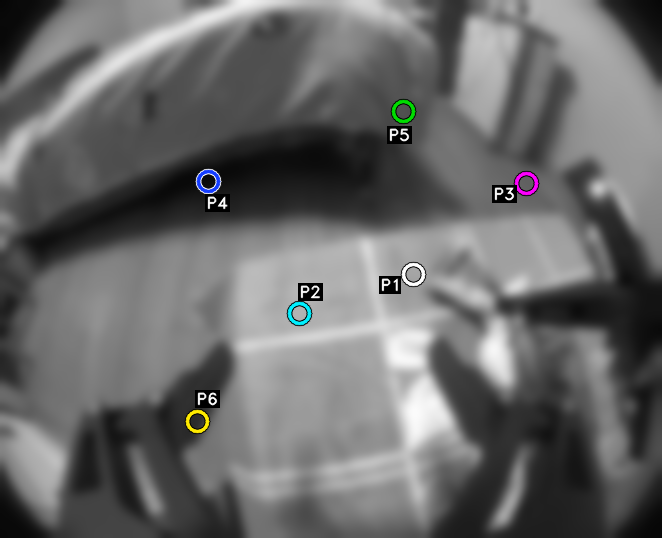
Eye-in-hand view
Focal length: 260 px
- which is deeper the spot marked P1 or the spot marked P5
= spot marked P5
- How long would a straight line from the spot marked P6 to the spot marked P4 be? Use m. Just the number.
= 0.822
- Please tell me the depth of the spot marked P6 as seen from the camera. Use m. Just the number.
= 0.070
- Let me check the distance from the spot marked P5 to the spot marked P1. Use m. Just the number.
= 0.394
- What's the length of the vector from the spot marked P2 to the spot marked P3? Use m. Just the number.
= 0.975
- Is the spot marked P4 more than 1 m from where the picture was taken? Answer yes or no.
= no
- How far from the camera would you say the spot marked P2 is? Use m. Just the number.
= 0.234
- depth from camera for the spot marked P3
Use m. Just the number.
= 0.709
